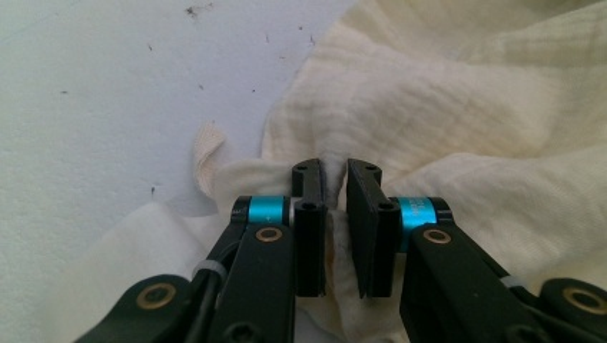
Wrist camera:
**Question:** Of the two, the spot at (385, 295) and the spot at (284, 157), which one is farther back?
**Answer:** spot at (284, 157)

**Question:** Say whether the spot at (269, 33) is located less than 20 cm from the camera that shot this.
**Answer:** Yes

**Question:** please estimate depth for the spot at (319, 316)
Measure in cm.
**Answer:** 8.6

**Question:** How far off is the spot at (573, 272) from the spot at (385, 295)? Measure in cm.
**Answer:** 6.4

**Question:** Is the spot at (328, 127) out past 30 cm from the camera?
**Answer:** No

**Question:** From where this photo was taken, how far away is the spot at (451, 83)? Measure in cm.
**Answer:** 11.2

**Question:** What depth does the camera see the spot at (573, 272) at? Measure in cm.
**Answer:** 9.4

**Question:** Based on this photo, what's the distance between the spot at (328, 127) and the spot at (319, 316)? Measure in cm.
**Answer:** 5.7

